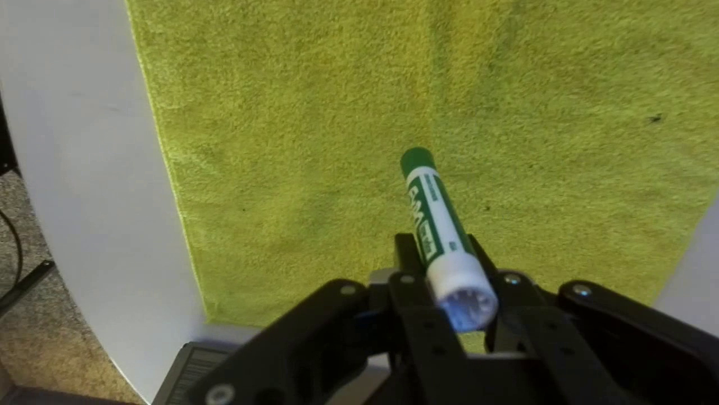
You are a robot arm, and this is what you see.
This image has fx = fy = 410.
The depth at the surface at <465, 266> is 13.1 centimetres.
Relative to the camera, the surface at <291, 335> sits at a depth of 9.9 centimetres.
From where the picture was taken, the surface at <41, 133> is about 28.4 centimetres away.
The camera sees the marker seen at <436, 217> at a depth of 15.5 centimetres.
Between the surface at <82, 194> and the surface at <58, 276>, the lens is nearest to the surface at <82, 194>.
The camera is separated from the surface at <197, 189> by 29.6 centimetres.
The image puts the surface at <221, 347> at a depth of 40.7 centimetres.
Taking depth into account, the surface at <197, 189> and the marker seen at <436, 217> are 20.3 centimetres apart.
